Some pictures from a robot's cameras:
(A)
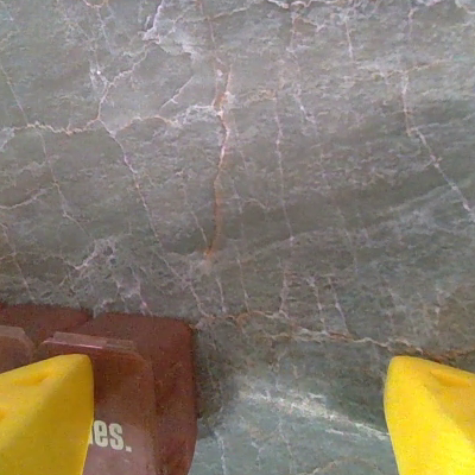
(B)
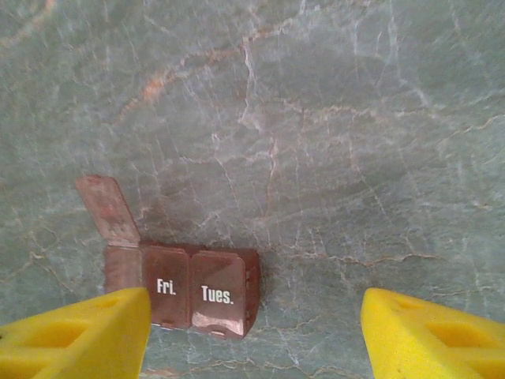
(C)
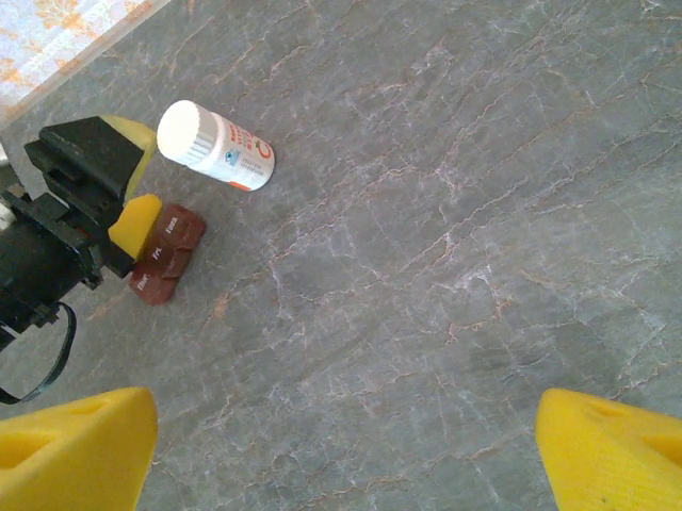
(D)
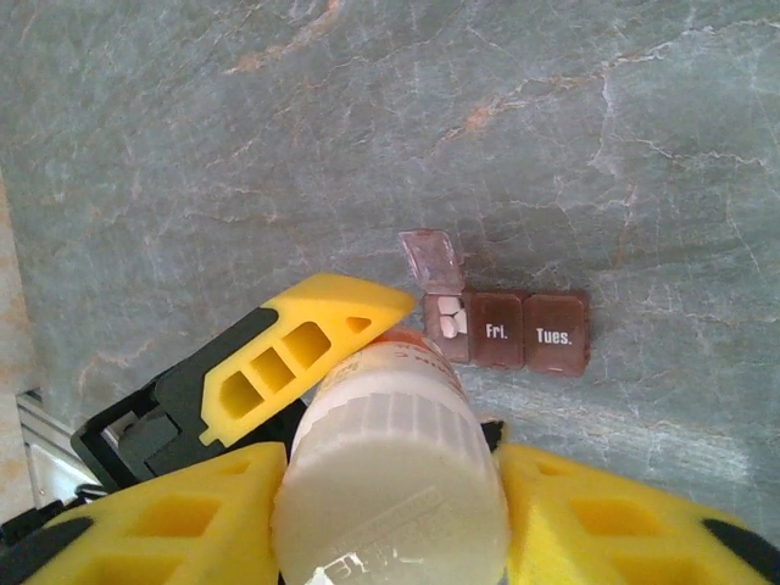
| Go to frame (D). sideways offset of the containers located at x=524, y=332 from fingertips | 63 millimeters right |
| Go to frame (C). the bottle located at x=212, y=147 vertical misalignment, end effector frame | 13 millimeters up |
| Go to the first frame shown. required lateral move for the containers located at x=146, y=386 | left |
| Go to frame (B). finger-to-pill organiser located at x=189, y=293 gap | 65 millimeters |
